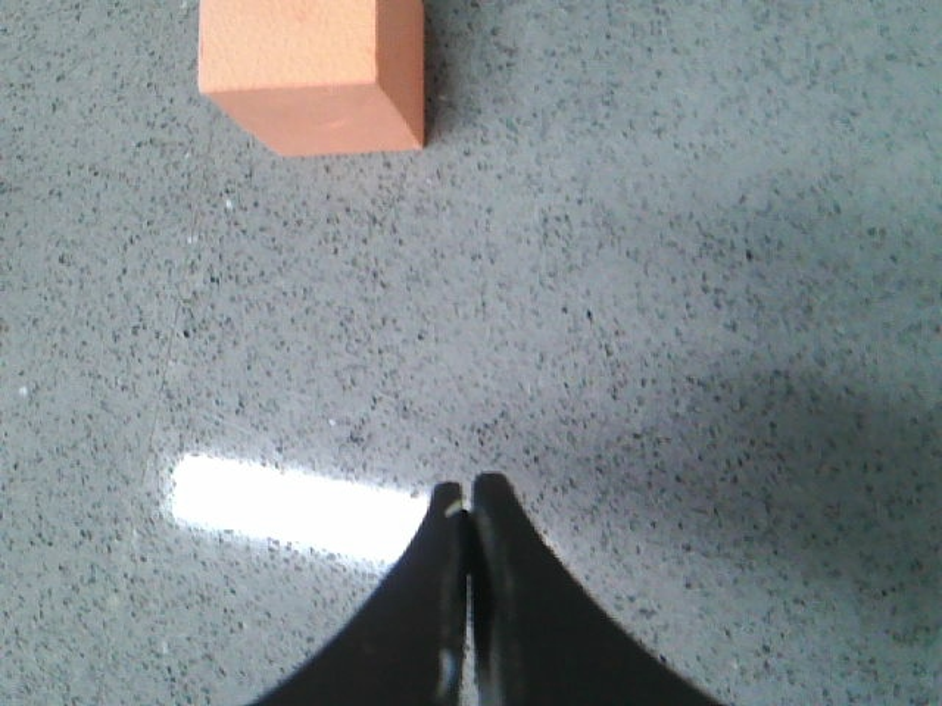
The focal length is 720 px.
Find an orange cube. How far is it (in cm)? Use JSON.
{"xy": [318, 77], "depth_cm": 22.8}
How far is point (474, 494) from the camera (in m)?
0.11
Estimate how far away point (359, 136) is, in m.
0.27
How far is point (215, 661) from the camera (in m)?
0.28
